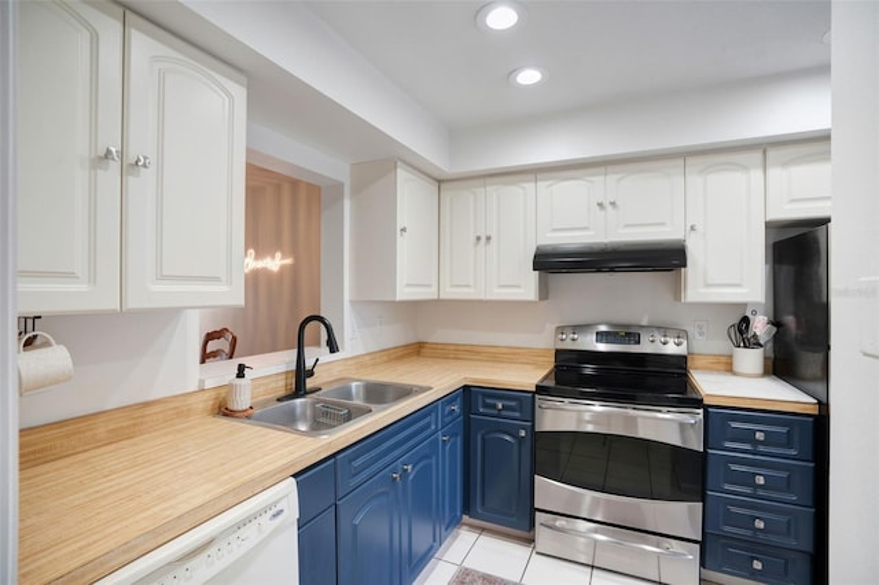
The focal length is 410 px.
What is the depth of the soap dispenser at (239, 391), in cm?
159.1
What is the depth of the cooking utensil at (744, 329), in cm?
227.9
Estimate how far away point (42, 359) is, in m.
0.841
